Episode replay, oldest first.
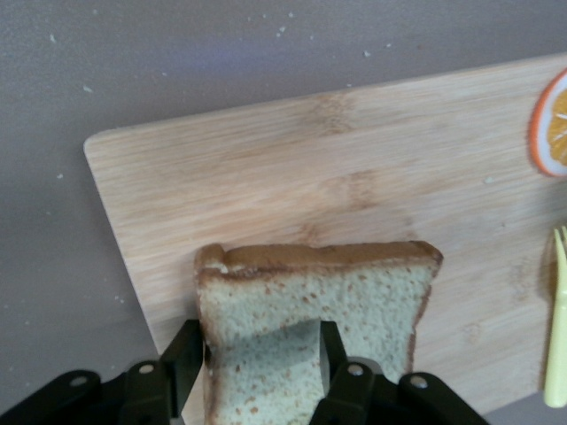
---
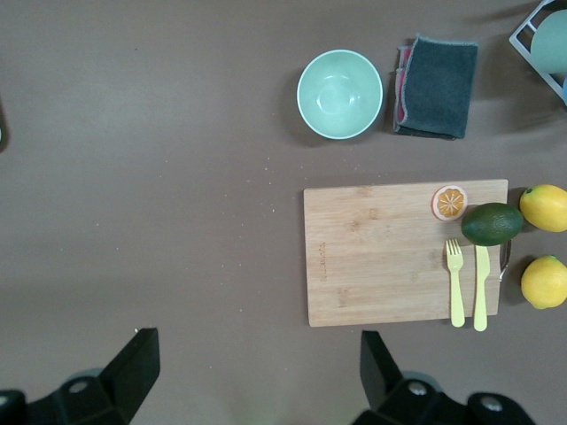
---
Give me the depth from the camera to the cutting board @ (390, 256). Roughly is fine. 56 cm
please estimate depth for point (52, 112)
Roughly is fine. 52 cm
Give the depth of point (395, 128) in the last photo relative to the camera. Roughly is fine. 52 cm
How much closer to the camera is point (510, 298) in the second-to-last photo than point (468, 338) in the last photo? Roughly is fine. 39 cm
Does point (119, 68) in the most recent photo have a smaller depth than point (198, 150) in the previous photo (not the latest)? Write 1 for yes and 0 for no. 0
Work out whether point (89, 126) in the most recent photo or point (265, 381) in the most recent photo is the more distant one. point (265, 381) in the most recent photo
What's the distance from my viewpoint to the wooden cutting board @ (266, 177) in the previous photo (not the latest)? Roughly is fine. 15 cm
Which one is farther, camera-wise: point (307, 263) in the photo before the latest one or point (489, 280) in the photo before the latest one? point (489, 280) in the photo before the latest one
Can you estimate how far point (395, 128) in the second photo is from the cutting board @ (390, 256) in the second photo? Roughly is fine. 21 cm
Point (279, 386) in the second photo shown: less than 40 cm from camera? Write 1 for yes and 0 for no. 0
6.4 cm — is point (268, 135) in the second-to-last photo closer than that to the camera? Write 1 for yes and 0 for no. 0
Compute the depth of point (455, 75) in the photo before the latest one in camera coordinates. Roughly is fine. 16 cm
